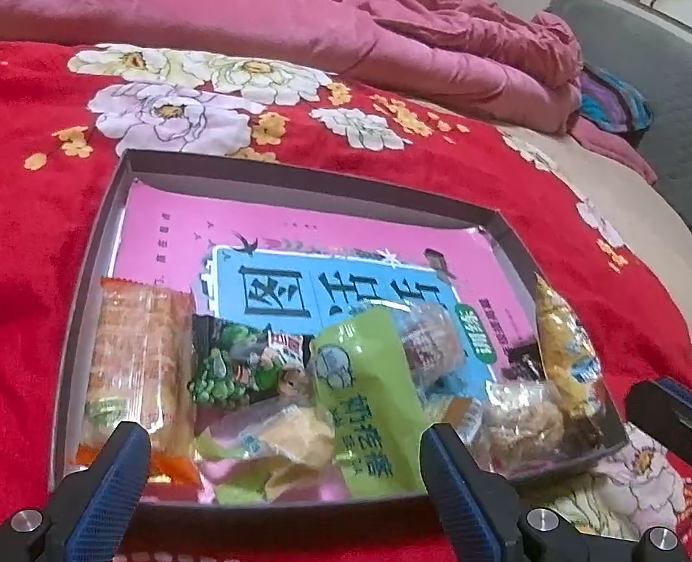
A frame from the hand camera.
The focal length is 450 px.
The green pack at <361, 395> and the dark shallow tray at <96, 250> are 15.0 cm apart.
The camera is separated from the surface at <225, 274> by 25.3 cm.
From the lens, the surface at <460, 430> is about 18.3 cm away.
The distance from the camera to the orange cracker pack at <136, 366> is 16.3 cm.
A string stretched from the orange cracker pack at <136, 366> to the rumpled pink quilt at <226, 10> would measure 56.7 cm.
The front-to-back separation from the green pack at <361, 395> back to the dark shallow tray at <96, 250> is 2.9 cm.
